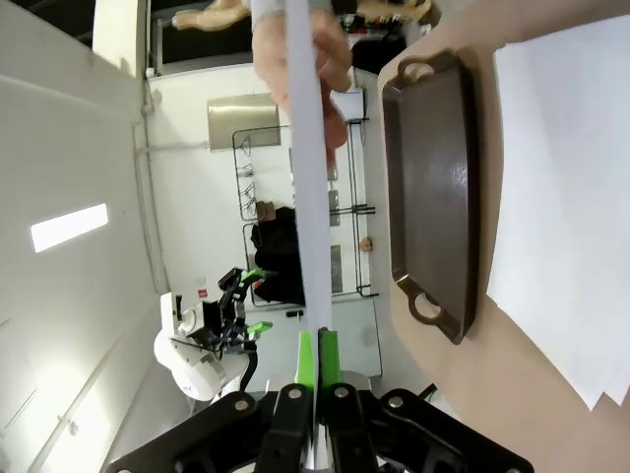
The spot at pixel (52, 14) sits 305.2 centimetres from the camera.
The camera sees the spot at pixel (478, 238) at a depth of 41.5 centimetres.
Between the spot at pixel (183, 363) and the spot at pixel (192, 109), the one that comes first in depth is the spot at pixel (183, 363).
Of the spot at pixel (523, 263) and the spot at pixel (250, 95), the one in front from the camera's view is the spot at pixel (523, 263).
